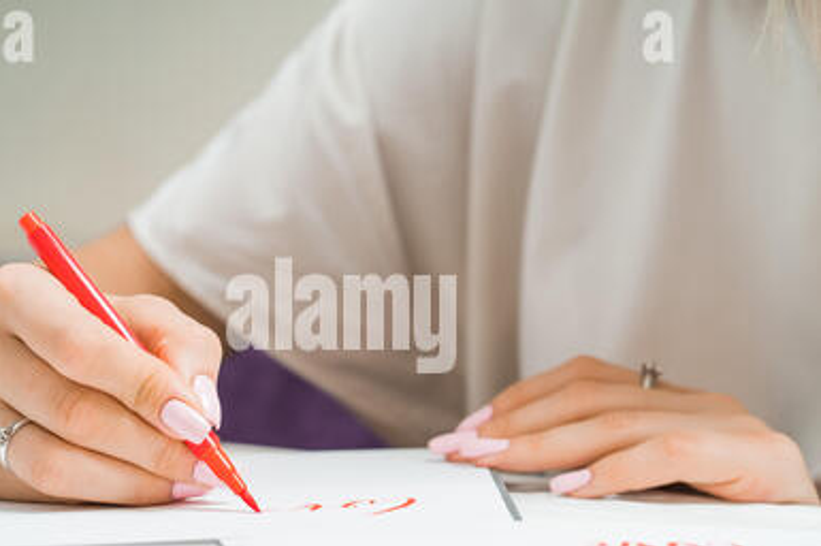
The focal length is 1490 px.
**Question:** Give me the depth of the spot at pixel (99, 109). (in millimeters)
**Answer:** 716 mm.

**Question:** Estimate the distance from the camera to the red marker pen at (118, 325). (in millimeters)
**Answer:** 511 mm.

**Question:** How far away from the viewer does the spot at pixel (674, 455) sit? (in millimeters)
**Answer:** 548 mm.

**Question:** i need the depth for the spot at pixel (416, 88)
(in millimeters)
**Answer:** 752 mm.

**Question:** need distance the spot at pixel (416, 88) to the red marker pen at (118, 325)
(in millimeters)
**Answer:** 294 mm.

**Question:** How far away from the viewer does the spot at pixel (493, 101) sit? (in millimeters)
**Answer:** 733 mm.

